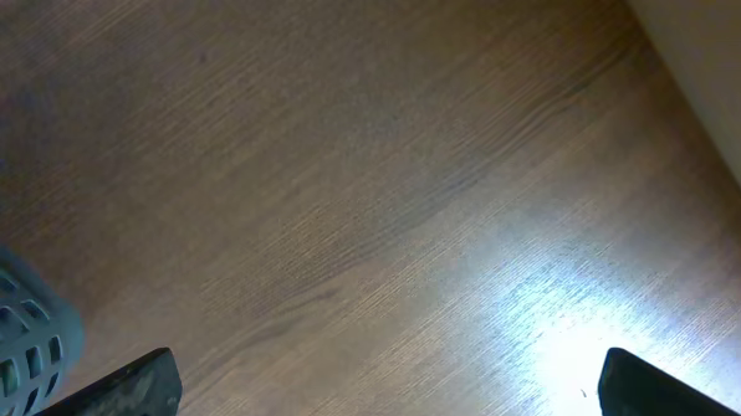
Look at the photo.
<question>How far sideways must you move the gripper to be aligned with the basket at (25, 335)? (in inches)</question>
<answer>Left by 8.9 inches</answer>
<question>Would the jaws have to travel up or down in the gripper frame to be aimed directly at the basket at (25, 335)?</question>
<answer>Down</answer>
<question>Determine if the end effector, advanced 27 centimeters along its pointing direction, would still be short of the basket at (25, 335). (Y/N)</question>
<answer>N</answer>
